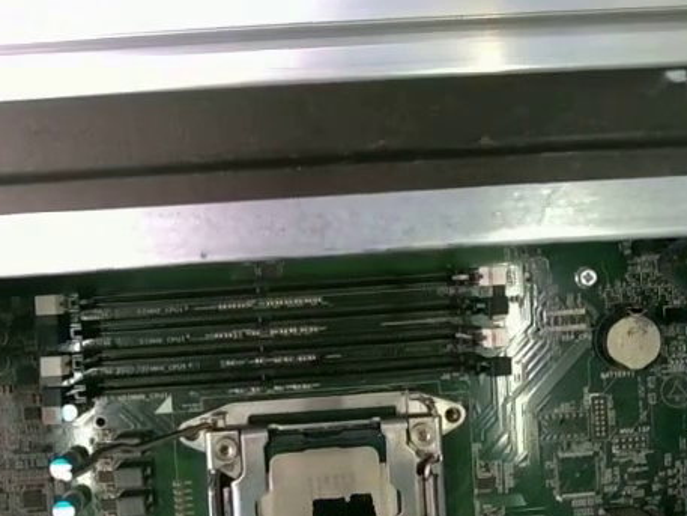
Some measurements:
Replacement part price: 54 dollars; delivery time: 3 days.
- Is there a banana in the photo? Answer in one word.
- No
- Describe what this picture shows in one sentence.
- A green computer circuit board with a processor held in a metal frame, long dark memory slots and a round silver battery sits below wide metal bars.
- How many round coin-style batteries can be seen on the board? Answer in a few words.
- Just one
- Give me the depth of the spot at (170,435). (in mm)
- 204 mm
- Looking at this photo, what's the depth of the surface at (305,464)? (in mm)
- 202 mm
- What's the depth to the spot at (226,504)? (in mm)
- 203 mm
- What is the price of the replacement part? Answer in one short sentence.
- The replacement part costs 54 dollars.
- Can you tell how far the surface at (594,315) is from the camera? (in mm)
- 222 mm
